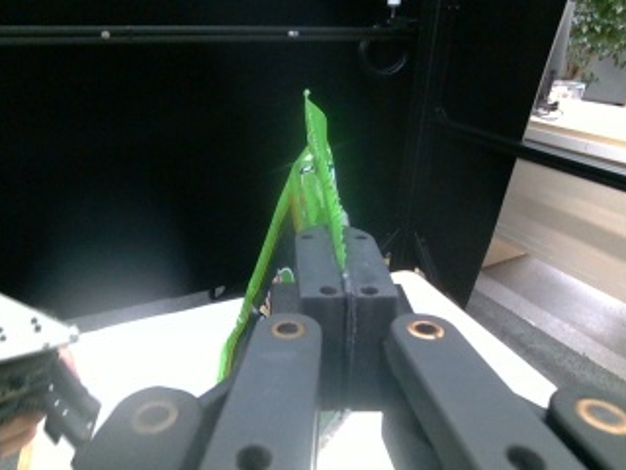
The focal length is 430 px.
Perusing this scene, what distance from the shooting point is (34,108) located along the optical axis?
41.25 inches

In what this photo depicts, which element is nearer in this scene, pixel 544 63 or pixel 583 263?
pixel 544 63

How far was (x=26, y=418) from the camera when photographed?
1.034 ft

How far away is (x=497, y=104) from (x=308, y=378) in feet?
4.608

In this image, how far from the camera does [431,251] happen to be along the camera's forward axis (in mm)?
1666

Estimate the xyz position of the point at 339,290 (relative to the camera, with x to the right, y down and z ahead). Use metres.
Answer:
(0.005, 0.011, 0.084)

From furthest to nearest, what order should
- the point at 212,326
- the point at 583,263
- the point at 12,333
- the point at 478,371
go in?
the point at 583,263
the point at 212,326
the point at 12,333
the point at 478,371

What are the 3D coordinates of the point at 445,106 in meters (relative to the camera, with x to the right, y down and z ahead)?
(0.450, -0.439, 1.475)

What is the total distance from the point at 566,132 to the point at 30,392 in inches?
62.70

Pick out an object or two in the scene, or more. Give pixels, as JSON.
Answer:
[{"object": "packet", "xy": [306, 167]}]

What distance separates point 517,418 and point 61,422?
0.346 metres

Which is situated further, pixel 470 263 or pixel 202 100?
pixel 470 263

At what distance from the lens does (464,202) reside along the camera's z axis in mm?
1470

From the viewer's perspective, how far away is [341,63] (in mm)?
1390

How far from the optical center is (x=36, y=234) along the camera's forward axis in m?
1.158

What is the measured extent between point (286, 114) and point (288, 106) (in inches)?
0.98

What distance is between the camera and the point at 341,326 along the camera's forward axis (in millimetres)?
83

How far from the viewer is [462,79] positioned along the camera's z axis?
138.6cm
